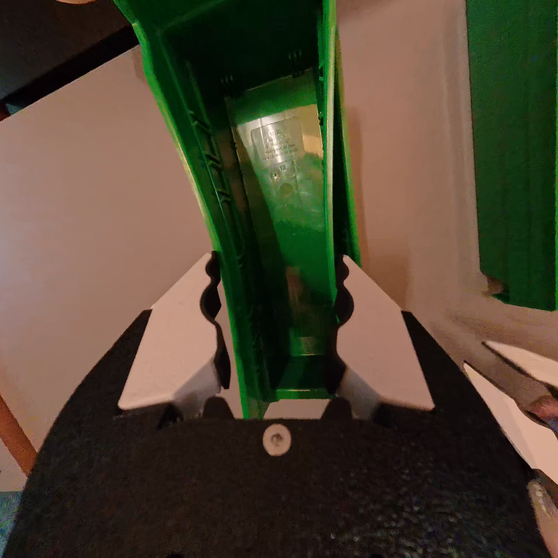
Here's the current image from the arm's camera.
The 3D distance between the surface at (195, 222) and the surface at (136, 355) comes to 25.7 centimeters.
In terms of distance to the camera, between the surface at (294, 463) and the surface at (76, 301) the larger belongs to the surface at (76, 301).
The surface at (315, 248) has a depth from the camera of 20.1 centimeters.
